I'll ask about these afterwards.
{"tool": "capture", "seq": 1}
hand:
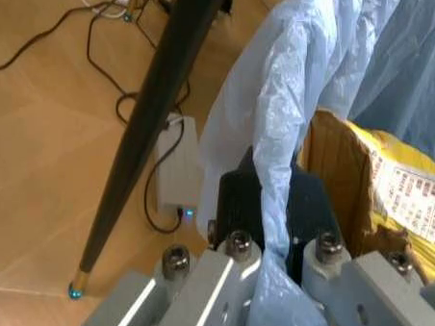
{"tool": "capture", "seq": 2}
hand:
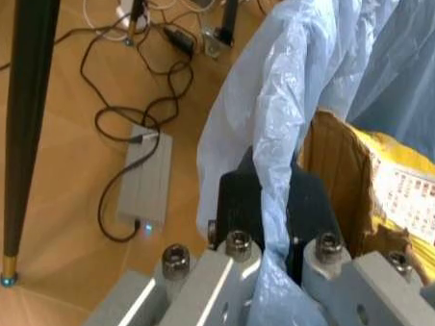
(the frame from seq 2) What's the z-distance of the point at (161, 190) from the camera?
The point at (161, 190) sits 95.7 cm from the camera.
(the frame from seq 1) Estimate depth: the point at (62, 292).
The point at (62, 292) is at a depth of 72.4 cm.
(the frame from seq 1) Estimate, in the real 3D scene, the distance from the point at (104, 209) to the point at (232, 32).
Straight-line distance, the point at (104, 209) to the point at (232, 32): 107.0 cm.
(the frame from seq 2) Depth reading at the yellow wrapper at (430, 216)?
The distance between the camera and the yellow wrapper at (430, 216) comes out to 13.8 cm.
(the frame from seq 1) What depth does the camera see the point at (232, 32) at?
In camera coordinates, the point at (232, 32) has a depth of 145.4 cm.
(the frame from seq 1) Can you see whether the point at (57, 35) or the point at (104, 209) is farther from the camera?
Comparing the point at (57, 35) with the point at (104, 209), the object at greater depth is the point at (57, 35).
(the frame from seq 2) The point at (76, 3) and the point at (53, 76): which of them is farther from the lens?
For the point at (76, 3) versus the point at (53, 76), the deeper object is the point at (76, 3).
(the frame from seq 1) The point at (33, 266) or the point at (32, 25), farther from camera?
Of the point at (33, 266) and the point at (32, 25), the more remote from the camera is the point at (32, 25).
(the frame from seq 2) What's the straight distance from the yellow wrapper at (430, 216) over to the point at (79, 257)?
Measured in 3D, the distance from the yellow wrapper at (430, 216) to the point at (79, 257) is 83.9 cm.
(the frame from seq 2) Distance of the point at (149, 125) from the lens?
The point at (149, 125) appears at a camera distance of 110.7 cm.
